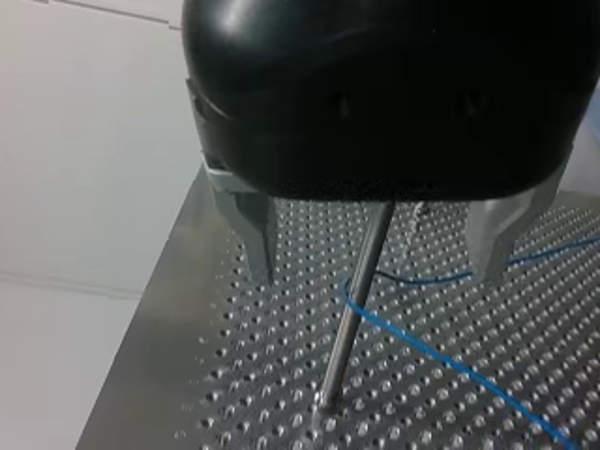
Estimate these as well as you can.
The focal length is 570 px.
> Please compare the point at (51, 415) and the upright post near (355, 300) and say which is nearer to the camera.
The upright post near (355, 300).
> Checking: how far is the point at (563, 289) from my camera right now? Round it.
54 cm.
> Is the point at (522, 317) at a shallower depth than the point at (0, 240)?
Yes.
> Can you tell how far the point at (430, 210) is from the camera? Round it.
65 cm.
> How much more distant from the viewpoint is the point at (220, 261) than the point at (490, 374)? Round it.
7 cm.
